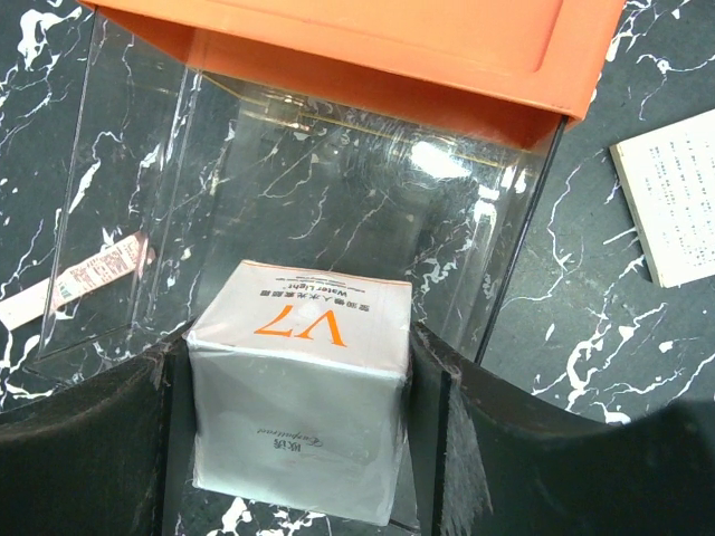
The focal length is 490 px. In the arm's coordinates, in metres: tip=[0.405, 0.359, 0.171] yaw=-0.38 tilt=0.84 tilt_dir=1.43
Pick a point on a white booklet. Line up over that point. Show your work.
White booklet: at (714, 195)
Going straight down, the gripper lands at: (302, 330)
Gap right in the image: about 0.171 m
Gap up in the image: about 0.050 m
Image right, in the arm's axes = (cos(yaw), sin(yaw)) = (cos(-0.38), sin(-0.38)) = (0.929, -0.371)
Image up, in the arm's axes = (-sin(yaw), cos(yaw)) = (0.371, 0.929)
Move = gap right * image right + gap up * image up = 0.171 * (0.929, -0.371) + 0.050 * (0.371, 0.929) = (0.177, -0.017) m
New position = tip + move = (0.405, 0.359) + (0.177, -0.017) = (0.582, 0.342) m
Length of the move = sqrt(0.177^2 + (-0.017)^2) = 0.178 m
Lined up to begin with (within 0.02 m)? 0.178 >= 0.02, so no
